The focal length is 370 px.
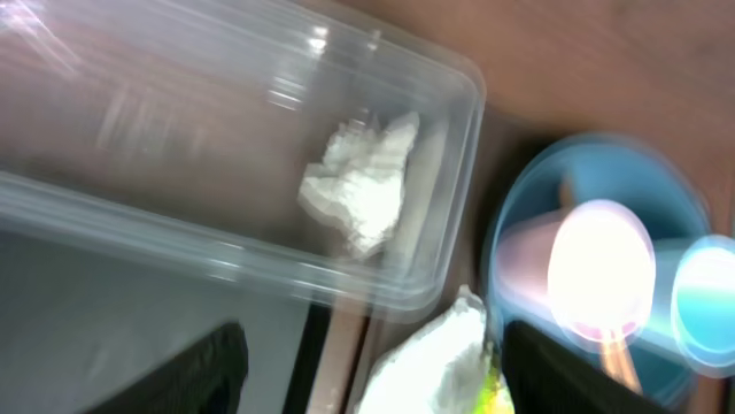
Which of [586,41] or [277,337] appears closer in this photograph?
[277,337]

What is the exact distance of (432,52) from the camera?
1.020ft

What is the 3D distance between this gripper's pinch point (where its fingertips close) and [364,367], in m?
0.194

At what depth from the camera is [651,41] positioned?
0.368 meters

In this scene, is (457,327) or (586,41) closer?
(457,327)

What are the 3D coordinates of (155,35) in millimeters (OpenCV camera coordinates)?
(-151, -121, 259)

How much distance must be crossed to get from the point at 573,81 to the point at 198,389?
1.250ft

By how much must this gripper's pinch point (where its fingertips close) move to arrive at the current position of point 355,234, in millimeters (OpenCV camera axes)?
(-10, -15, 177)

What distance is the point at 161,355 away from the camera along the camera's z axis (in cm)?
24.2

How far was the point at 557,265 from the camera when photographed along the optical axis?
0.717ft

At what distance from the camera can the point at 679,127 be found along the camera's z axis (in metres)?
0.367

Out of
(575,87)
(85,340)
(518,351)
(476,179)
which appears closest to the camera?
(518,351)

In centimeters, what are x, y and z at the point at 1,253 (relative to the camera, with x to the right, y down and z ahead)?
(-22.7, 2.8, 22.8)

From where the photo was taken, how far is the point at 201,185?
0.258 metres

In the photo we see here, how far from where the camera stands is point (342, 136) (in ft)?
0.896

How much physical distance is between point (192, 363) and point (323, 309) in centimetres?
20.5

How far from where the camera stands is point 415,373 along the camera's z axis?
268mm

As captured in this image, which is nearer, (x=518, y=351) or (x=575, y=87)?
(x=518, y=351)

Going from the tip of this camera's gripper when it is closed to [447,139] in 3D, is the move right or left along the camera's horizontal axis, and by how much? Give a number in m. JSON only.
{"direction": "right", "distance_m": 0.053}

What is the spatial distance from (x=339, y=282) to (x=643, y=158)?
259mm

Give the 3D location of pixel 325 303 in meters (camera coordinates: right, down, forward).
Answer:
(-0.032, 0.069, 0.270)

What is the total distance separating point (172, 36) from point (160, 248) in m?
0.149

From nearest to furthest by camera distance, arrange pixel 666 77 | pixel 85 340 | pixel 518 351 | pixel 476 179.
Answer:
1. pixel 518 351
2. pixel 85 340
3. pixel 476 179
4. pixel 666 77

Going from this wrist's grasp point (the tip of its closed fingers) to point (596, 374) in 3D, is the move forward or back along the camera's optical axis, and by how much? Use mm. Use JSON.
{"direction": "back", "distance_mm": 31}

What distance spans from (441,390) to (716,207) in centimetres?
33.8

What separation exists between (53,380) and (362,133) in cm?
25.5

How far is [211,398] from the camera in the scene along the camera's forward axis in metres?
0.077
